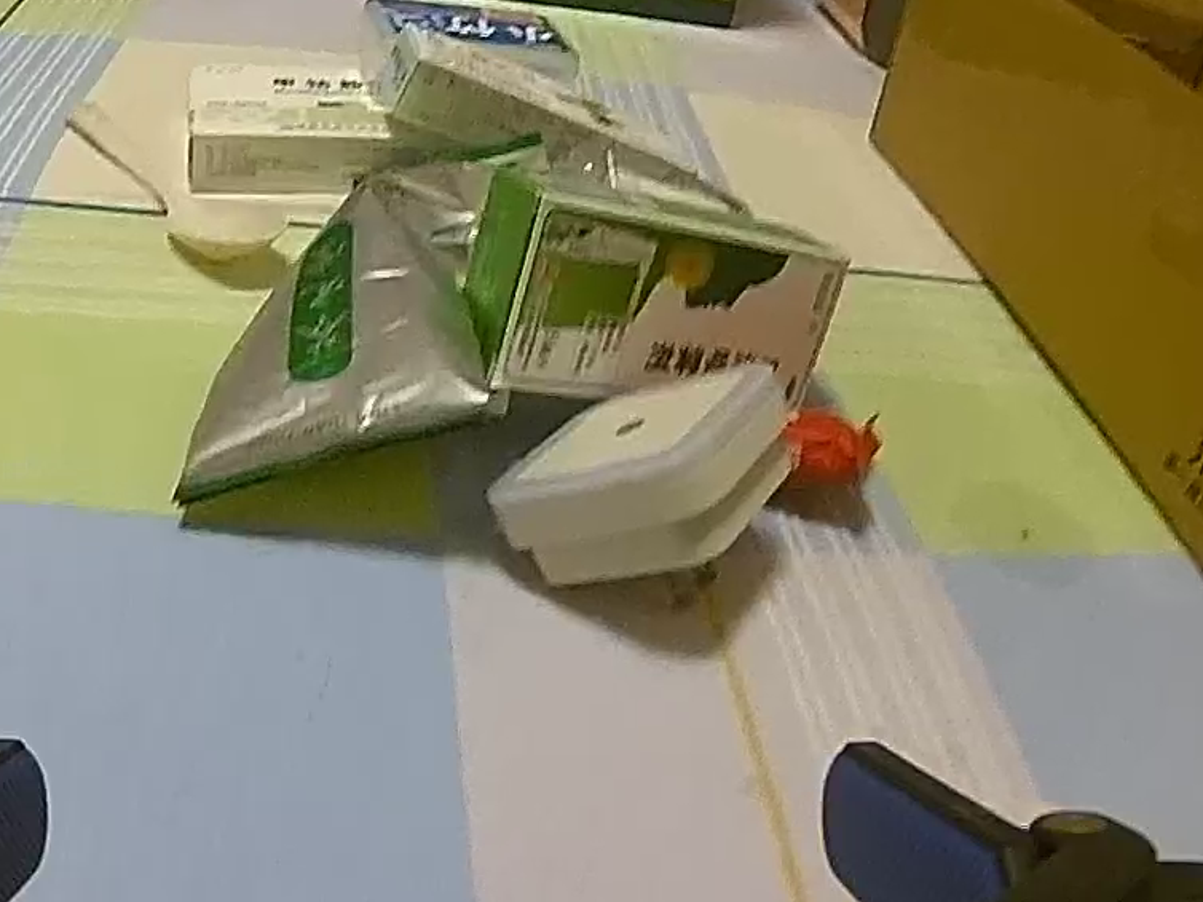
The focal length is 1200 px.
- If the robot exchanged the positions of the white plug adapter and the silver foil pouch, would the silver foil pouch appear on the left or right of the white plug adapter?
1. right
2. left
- 1. right
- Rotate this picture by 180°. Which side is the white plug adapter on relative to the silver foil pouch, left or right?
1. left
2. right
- 1. left
